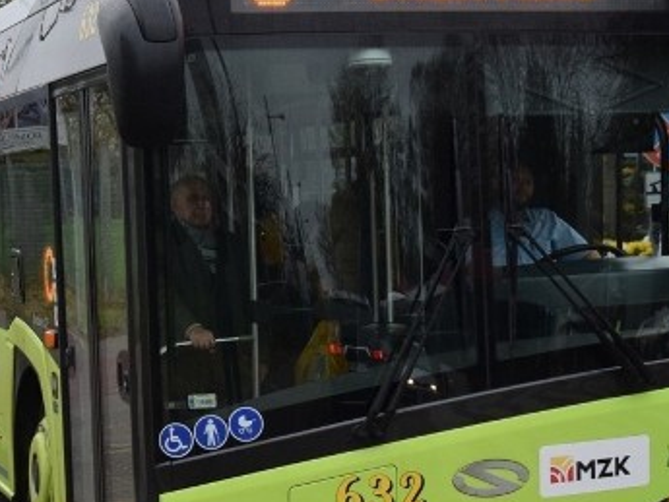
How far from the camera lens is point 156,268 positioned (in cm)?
631

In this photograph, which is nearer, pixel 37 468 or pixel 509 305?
pixel 509 305

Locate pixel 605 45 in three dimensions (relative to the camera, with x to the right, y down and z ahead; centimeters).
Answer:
(105, -80, 684)

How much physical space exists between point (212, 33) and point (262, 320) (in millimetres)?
1056

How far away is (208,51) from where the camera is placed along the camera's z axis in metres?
6.32

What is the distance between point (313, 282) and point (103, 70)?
1337 millimetres

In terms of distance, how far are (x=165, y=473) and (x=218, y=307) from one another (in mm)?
641

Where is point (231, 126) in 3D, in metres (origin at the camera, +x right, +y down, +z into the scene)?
(-0.37, -0.45, 6.31)

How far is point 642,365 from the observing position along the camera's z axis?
669cm

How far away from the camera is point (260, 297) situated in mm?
6314

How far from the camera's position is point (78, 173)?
7.37 metres

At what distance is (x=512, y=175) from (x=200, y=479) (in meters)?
1.61

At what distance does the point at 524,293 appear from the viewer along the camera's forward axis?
6.52 m

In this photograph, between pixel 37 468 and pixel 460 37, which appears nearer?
pixel 460 37

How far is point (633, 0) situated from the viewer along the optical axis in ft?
22.6

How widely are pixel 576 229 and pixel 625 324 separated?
414 mm

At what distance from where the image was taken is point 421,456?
6.40m

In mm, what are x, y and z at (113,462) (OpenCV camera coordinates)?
(-881, 843, 6925)

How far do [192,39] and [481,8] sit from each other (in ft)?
3.75

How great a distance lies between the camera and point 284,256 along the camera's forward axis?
632 centimetres

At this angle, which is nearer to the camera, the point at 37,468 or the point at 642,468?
the point at 642,468
